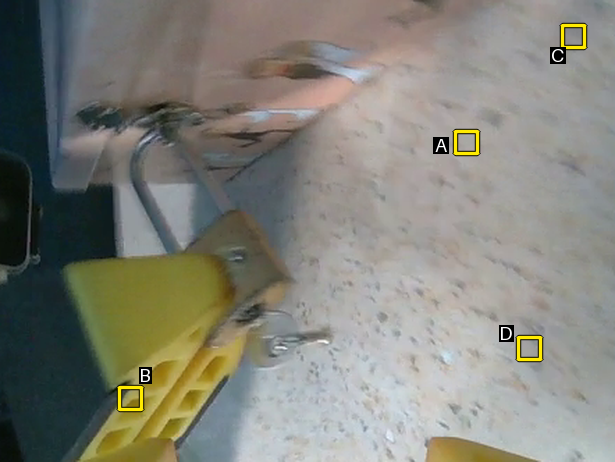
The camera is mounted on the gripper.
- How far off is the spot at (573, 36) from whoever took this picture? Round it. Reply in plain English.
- Roughly 0.11 metres from the viewpoint.
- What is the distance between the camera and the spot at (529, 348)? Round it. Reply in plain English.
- Approximately 0.12 metres.
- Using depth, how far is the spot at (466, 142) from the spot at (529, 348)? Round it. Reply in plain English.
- Straight line: 0.05 metres.
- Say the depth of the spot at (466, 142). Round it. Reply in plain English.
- Roughly 0.14 metres.
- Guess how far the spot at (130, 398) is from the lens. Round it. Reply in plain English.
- Looks like 0.13 metres.
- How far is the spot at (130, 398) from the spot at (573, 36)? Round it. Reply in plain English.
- The distance is about 0.13 metres.
